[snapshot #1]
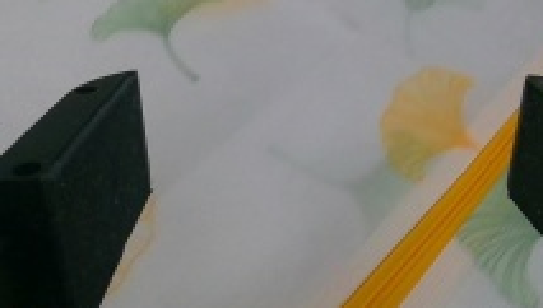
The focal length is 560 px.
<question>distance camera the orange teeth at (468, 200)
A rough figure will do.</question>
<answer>Roughly 18 centimetres.</answer>
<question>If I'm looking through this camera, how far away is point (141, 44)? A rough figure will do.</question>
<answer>Roughly 22 centimetres.</answer>
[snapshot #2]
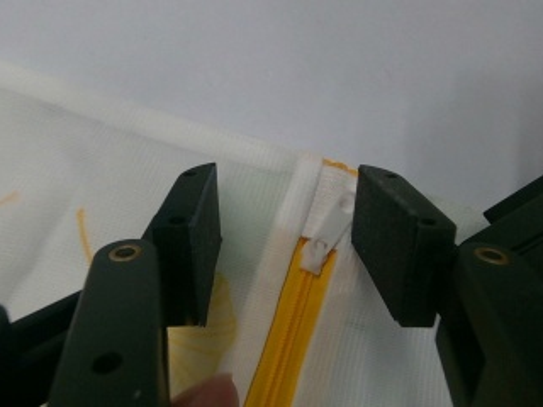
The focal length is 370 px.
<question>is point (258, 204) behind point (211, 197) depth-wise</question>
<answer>Yes.</answer>
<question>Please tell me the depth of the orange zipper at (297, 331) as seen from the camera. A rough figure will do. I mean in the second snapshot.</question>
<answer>Roughly 10 centimetres.</answer>
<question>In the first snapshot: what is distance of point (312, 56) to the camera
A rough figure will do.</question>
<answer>Roughly 22 centimetres.</answer>
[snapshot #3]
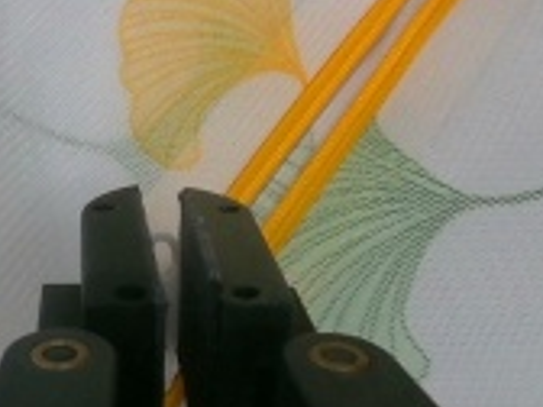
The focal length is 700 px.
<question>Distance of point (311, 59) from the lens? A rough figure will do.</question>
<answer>Roughly 13 centimetres.</answer>
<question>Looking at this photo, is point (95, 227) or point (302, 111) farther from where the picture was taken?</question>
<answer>Point (302, 111).</answer>
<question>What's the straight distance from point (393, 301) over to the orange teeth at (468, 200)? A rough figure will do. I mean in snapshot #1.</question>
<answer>Roughly 4 centimetres.</answer>
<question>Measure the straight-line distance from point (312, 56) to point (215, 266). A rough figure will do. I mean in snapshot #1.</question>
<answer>Roughly 9 centimetres.</answer>
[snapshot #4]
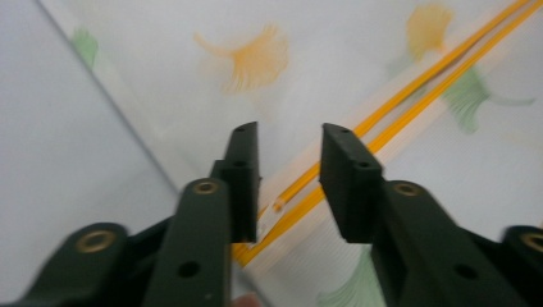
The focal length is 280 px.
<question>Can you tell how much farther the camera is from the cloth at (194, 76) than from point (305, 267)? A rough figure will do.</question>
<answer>Roughly 4 centimetres.</answer>
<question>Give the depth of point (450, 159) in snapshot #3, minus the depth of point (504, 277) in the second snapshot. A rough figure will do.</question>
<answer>7 centimetres.</answer>
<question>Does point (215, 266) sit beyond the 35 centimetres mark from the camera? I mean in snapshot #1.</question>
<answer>No.</answer>
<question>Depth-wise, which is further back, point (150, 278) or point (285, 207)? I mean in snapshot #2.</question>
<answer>Point (285, 207).</answer>
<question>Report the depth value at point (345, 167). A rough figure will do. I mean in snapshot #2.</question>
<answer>Roughly 12 centimetres.</answer>
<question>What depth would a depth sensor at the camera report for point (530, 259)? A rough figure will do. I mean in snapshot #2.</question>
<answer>Roughly 9 centimetres.</answer>
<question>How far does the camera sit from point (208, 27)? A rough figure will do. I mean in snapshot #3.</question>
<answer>Roughly 13 centimetres.</answer>
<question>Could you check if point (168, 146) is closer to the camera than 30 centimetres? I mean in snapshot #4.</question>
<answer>Yes.</answer>
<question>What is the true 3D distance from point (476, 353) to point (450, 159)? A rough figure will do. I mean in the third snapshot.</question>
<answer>Roughly 3 centimetres.</answer>
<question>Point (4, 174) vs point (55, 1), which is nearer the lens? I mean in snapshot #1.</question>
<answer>Point (4, 174).</answer>
